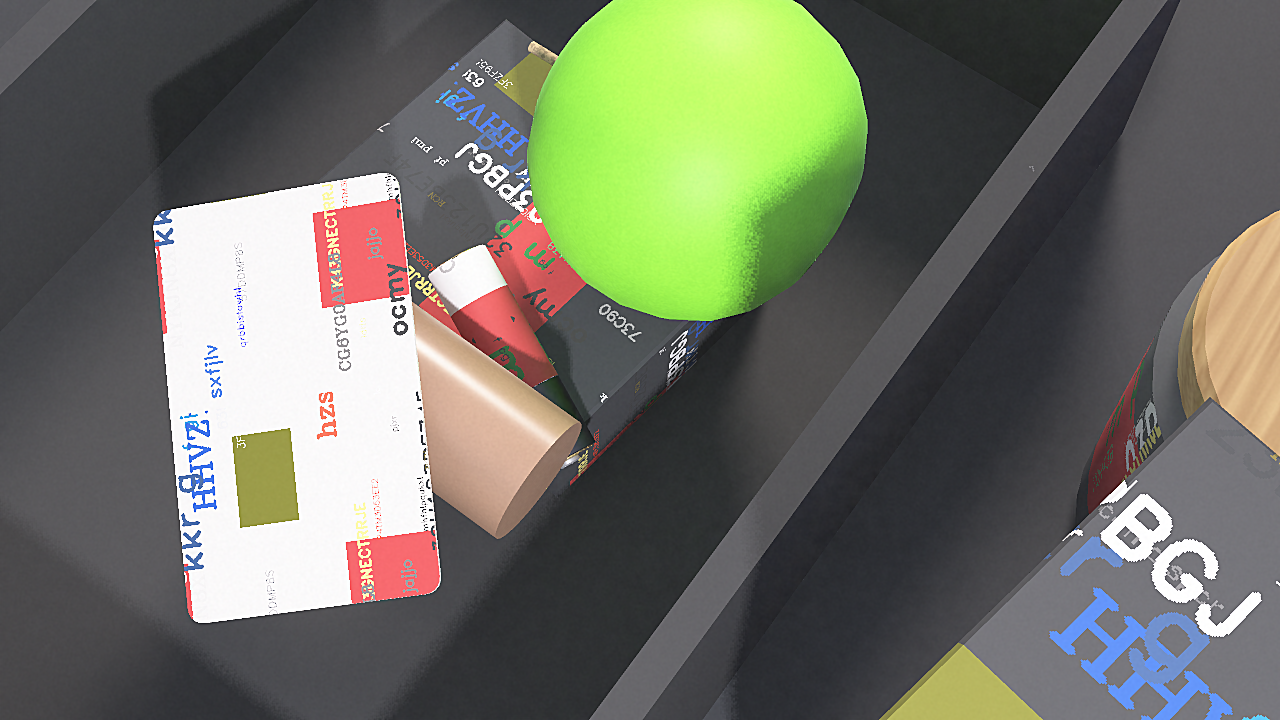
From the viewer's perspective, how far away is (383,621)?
0.48m

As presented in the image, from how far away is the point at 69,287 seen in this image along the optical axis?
1.683 feet

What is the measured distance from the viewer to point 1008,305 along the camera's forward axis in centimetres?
52.2

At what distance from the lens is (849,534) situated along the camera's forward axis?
1.620 ft

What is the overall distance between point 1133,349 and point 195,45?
0.791 feet

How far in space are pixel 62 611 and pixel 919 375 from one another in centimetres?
20.0

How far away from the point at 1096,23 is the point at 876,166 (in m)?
0.07

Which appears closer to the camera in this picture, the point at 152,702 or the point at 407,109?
the point at 152,702

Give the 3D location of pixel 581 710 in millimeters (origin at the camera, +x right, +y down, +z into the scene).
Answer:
(-13, 78, 470)

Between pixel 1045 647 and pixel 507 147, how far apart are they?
0.26 meters

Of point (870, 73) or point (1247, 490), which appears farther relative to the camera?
point (870, 73)

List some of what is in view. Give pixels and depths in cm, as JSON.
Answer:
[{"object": "card", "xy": [296, 400], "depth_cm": 42.8}]

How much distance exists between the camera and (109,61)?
1.582 ft

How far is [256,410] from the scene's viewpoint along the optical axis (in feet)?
1.41

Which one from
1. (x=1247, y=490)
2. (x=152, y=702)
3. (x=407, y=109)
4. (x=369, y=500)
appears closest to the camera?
(x=1247, y=490)

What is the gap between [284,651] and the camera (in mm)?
474

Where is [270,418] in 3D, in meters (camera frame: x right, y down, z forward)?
(-0.075, 0.012, 0.428)

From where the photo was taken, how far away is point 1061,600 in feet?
0.92
